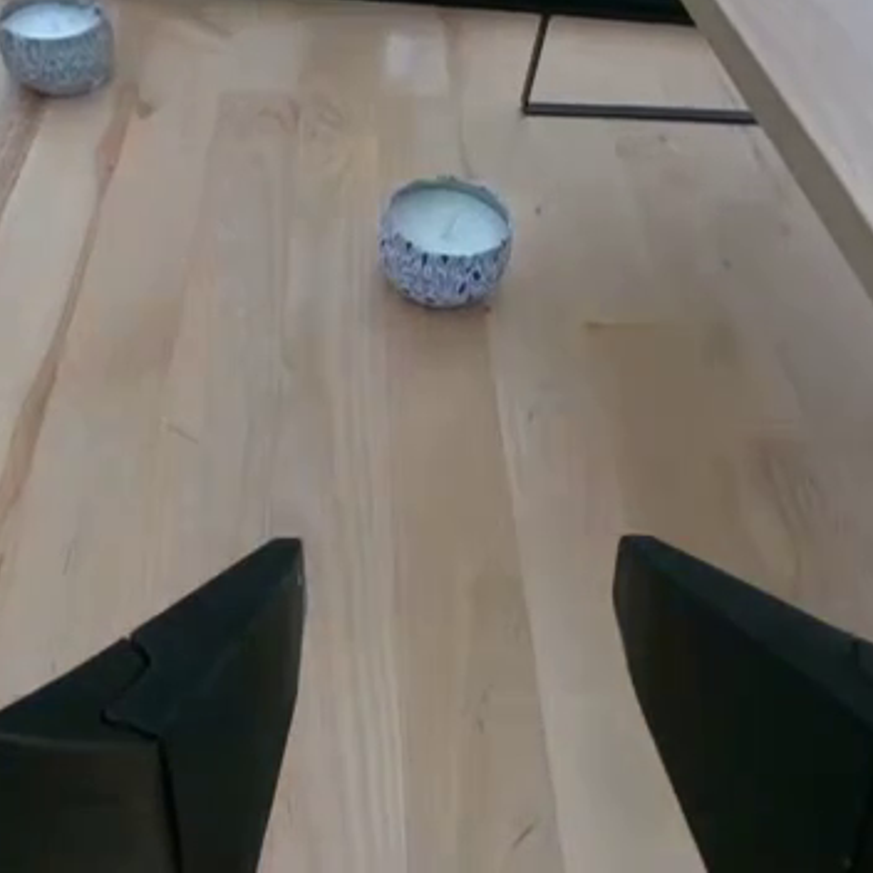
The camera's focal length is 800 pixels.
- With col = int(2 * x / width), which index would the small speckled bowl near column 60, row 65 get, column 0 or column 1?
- column 0
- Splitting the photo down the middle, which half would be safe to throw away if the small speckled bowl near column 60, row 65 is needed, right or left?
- right
